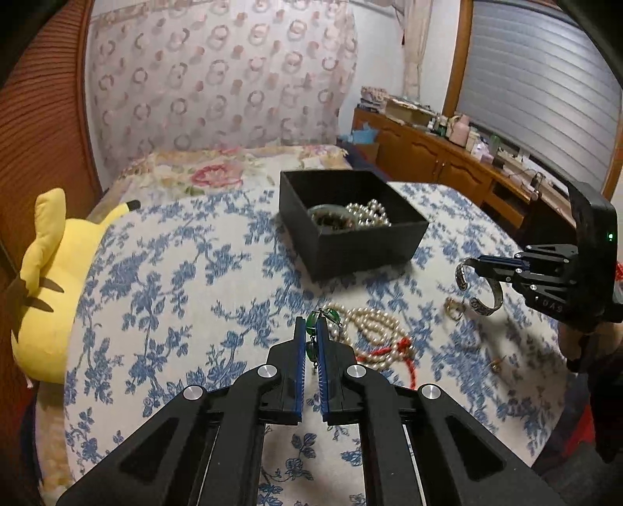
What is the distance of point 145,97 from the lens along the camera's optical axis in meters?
1.182

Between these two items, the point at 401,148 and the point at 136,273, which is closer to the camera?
the point at 136,273

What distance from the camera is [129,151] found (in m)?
1.407

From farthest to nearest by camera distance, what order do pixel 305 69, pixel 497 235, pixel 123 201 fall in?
pixel 305 69
pixel 123 201
pixel 497 235

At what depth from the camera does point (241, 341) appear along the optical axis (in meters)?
0.175

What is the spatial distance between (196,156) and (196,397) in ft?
4.576

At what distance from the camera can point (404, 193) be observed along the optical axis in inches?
15.66

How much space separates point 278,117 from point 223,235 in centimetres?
198.4

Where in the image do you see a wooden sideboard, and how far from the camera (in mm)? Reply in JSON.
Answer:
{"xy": [447, 164], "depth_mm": 1268}

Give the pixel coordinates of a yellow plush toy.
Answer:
(54,280)

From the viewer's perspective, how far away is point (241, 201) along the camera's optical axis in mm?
315

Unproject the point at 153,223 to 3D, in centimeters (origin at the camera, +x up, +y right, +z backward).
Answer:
(5.6, -20.9, -26.6)

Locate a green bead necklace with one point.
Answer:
(312, 320)

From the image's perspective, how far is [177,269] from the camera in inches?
8.52

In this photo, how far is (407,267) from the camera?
258mm

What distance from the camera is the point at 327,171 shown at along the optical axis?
28.6 centimetres

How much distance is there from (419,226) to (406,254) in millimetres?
41

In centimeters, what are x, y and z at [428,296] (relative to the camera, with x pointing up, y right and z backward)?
(-3.3, 12.3, -23.0)

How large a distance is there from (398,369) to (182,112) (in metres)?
2.122

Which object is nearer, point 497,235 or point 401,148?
point 497,235
